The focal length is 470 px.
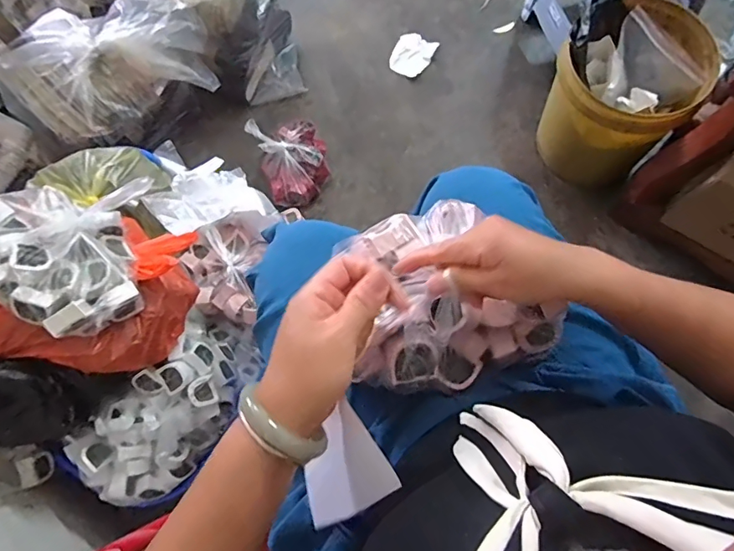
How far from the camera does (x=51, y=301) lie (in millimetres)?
628

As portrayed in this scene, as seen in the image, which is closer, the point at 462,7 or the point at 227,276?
the point at 227,276

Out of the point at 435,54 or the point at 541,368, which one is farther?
the point at 435,54

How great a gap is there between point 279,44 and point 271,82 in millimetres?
105

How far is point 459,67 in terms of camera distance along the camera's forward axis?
123.6cm

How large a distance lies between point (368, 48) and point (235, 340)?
848 mm

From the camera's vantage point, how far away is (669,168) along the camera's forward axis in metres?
0.864

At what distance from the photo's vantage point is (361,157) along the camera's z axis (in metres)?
1.174

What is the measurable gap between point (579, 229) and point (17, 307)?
1.078 meters

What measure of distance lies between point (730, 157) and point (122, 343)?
1.005 metres

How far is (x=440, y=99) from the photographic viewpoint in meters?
1.205

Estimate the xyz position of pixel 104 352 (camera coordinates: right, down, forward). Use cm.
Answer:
(-36.2, 10.7, 67.5)

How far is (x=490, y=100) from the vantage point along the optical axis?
1191 millimetres

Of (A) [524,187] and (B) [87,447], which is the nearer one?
(A) [524,187]

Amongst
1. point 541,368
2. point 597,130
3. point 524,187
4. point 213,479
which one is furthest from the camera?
point 597,130

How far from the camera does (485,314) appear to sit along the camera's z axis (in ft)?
1.447

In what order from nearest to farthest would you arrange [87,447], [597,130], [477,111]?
[87,447] → [597,130] → [477,111]

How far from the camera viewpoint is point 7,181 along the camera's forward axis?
103.9cm

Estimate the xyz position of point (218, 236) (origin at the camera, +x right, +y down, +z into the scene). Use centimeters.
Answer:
(-27.8, -7.3, 90.8)

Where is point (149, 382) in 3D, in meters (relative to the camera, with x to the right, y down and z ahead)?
(-0.350, 0.173, 0.785)

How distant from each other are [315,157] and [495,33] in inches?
24.28

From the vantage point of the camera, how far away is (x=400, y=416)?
47.3 centimetres

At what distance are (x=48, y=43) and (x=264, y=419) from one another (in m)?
1.083
